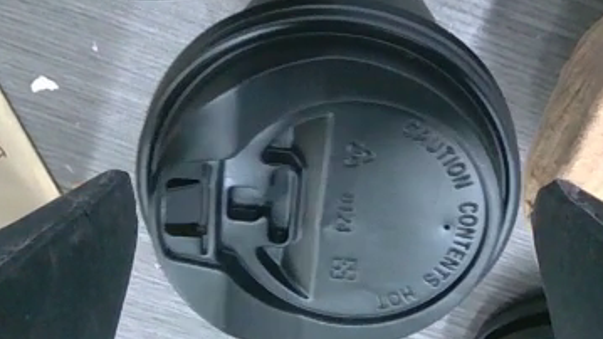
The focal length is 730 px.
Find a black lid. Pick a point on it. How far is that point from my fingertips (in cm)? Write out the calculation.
Where the fingertips would meet: at (332, 188), depth ~ 14.9 cm
Black lid: at (328, 161), depth ~ 15.2 cm
Forward = object depth - fingertip depth = 15.2 - 14.9 = 0.3 cm
Right of the fingertips ~ -0.1 cm
Down from the fingertips ~ -0.5 cm
Total distance = sqrt(forward**2 + right**2 + down**2) = sqrt(0.3**2 + (-0.1)**2 + (-0.5)**2) = 0.6 cm
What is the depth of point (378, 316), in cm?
16.9
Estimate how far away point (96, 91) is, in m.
0.279
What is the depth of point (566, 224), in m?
0.125
